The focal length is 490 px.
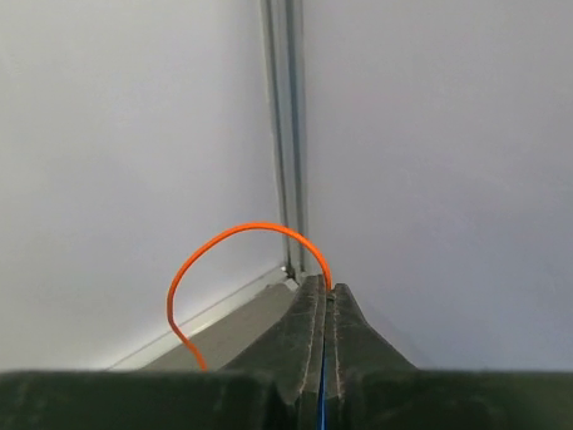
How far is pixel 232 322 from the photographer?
71.3 cm

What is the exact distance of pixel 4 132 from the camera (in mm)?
437

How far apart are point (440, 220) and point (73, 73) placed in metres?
0.355

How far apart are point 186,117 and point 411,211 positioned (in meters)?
0.256

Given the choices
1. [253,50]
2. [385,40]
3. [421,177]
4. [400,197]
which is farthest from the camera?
[253,50]

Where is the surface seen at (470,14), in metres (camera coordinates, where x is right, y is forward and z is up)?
(0.130, 0.339, 0.142)

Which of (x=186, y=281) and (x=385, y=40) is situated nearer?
(x=385, y=40)

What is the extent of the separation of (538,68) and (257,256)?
49.9cm

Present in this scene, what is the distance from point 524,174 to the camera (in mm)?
360

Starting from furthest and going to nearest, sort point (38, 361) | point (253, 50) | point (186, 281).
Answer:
1. point (186, 281)
2. point (38, 361)
3. point (253, 50)

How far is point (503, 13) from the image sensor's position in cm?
31.7

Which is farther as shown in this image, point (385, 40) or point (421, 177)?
point (421, 177)

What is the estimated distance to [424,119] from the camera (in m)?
0.424

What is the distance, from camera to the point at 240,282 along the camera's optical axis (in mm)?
746

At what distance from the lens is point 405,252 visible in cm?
53.8

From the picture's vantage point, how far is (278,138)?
2.014 feet

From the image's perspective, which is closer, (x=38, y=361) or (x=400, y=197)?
(x=400, y=197)

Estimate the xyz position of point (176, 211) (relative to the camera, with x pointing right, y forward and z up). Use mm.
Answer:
(-129, 596, 4)

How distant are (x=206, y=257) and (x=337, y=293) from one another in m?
0.560

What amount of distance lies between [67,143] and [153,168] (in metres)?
0.094

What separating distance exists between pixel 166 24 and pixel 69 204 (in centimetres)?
20.0

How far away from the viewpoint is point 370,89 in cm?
46.6

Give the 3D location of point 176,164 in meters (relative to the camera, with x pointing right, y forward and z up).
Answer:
(-0.121, 0.560, 0.055)
